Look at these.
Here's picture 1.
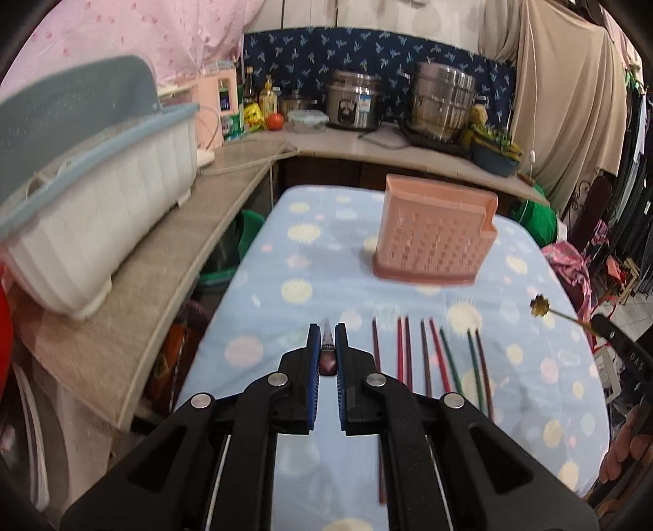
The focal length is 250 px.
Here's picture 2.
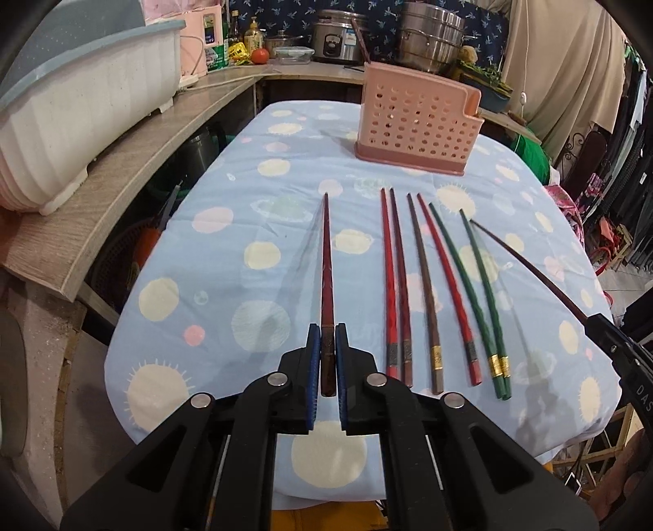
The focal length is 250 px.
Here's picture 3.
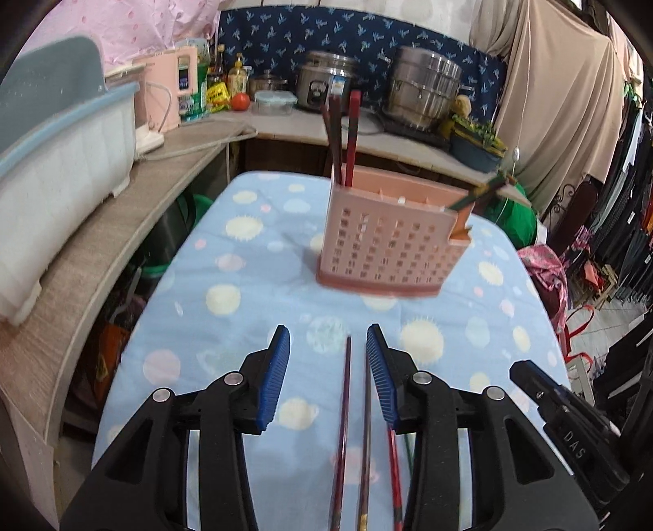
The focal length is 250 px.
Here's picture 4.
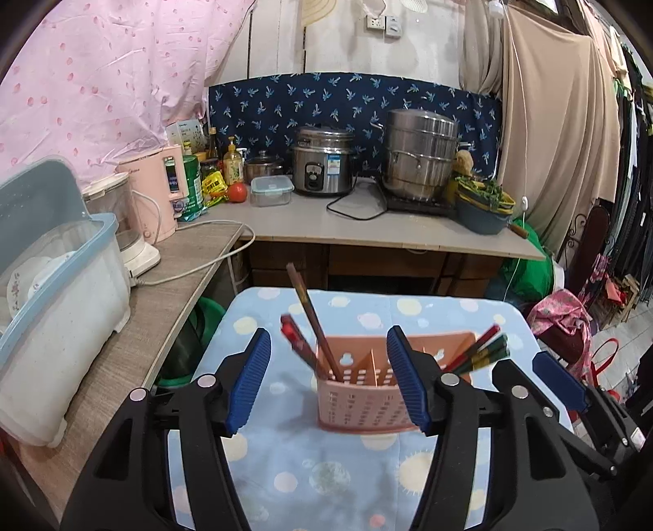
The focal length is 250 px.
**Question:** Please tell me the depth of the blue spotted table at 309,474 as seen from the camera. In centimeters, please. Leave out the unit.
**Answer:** 23.6

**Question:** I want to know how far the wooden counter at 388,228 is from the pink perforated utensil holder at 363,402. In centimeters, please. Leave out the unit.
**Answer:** 58.7

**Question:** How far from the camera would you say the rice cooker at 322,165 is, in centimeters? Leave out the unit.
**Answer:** 84.6

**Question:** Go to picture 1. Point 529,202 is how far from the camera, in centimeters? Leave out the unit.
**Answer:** 84.9

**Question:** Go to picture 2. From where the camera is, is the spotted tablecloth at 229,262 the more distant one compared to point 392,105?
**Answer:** nope

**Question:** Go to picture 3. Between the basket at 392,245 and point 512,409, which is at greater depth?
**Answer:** basket at 392,245

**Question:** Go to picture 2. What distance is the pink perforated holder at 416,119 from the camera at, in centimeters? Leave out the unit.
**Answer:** 28.4

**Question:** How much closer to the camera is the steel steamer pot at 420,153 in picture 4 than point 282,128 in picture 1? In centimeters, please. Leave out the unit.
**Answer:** 17.3

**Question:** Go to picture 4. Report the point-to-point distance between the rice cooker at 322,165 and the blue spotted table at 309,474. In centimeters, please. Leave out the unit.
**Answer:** 86.9

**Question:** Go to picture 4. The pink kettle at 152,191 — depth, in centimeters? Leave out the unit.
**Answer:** 51.1

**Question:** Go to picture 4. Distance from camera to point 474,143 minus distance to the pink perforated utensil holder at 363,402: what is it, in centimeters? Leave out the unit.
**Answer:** 70.3

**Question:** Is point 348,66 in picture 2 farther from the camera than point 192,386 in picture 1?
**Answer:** yep

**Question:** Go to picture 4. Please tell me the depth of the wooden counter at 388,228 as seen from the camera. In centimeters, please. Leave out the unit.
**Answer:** 74.1

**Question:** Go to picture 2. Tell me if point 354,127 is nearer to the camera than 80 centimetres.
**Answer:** yep

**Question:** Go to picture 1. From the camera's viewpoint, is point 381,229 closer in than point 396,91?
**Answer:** yep

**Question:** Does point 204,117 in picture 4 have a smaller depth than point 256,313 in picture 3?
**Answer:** nope

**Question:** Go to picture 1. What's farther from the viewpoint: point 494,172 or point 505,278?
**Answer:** point 494,172

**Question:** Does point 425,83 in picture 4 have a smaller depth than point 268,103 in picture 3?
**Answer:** nope

